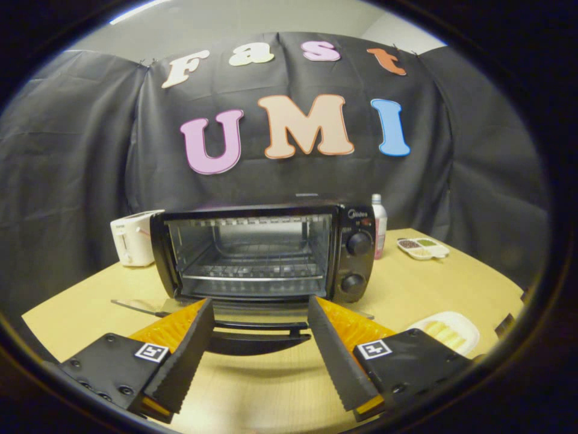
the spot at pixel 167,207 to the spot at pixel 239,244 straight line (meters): 0.530
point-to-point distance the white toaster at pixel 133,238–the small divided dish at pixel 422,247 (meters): 0.862
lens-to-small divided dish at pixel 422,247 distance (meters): 0.515
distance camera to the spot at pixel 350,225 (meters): 0.260
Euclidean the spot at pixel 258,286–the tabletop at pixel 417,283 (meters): 0.355
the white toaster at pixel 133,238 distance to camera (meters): 0.420
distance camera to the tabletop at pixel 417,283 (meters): 0.356
